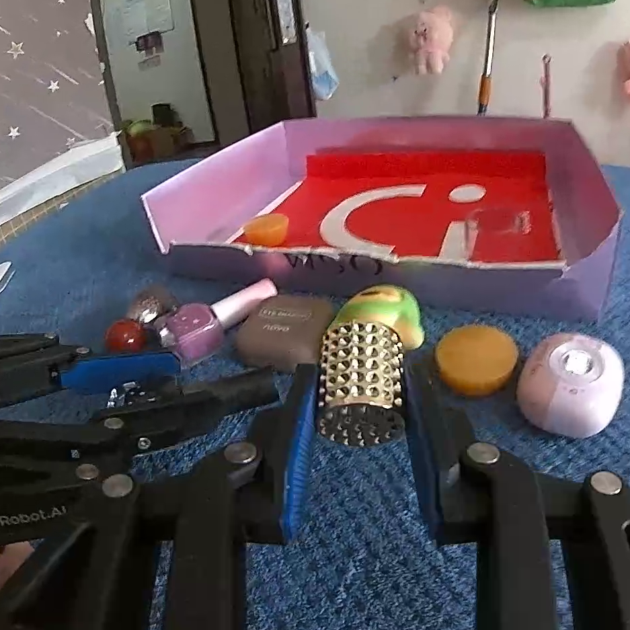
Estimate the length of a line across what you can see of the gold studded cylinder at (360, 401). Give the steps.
Physical size ≈ 3.8 cm
Edge pixels: (360, 322), (360, 446)
Size in the image = 446 - 322 = 124 px
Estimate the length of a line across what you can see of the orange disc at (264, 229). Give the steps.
Physical size ≈ 3.7 cm
Edge pixels: (243, 229), (288, 229)
Size in the image = 288 - 243 = 45 px
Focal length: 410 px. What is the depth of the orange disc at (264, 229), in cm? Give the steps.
Depth = focal length * physical size / size in the image = 410 * 3.7 / 45 = 33.7 cm
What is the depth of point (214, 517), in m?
0.058
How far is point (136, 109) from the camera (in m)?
4.009
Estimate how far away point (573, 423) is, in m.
0.142
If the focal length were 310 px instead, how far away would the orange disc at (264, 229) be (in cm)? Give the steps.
Depth = focal length * physical size / size in the image = 310 * 3.7 / 45 = 25.5 cm
